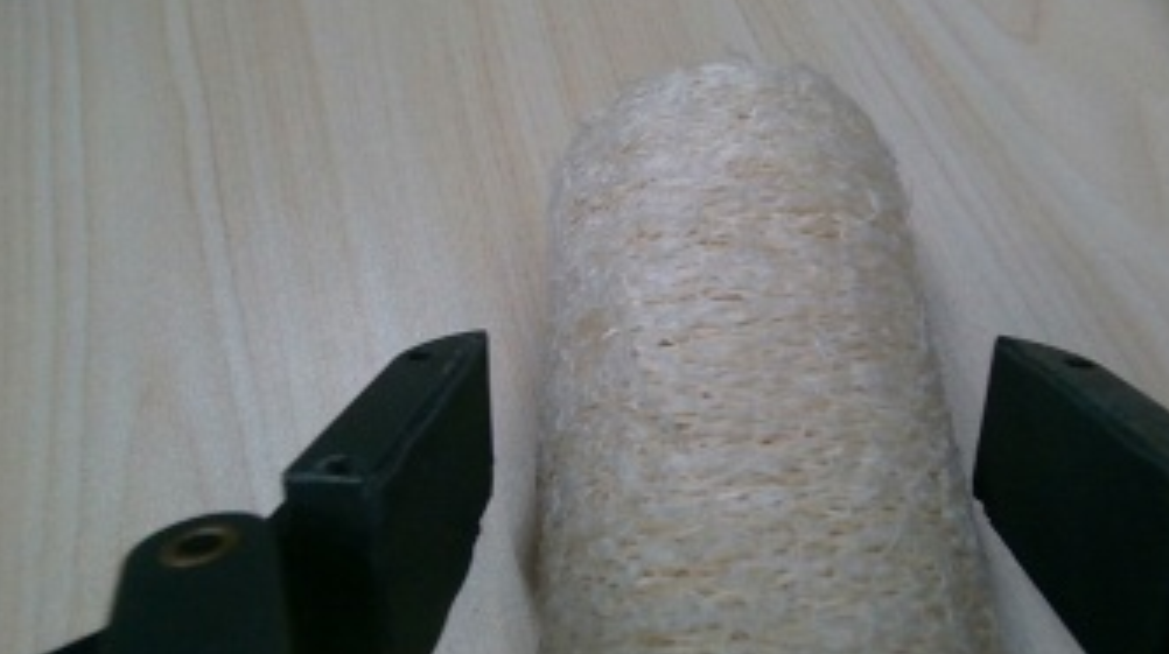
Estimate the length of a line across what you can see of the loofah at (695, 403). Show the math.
Physical size ≈ 4.2 cm
Endpoints: (547, 403), (943, 403)
Apparent size = 943 − 547 = 396 px
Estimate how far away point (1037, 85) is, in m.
0.14
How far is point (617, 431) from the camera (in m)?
0.07
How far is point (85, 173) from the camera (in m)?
0.14
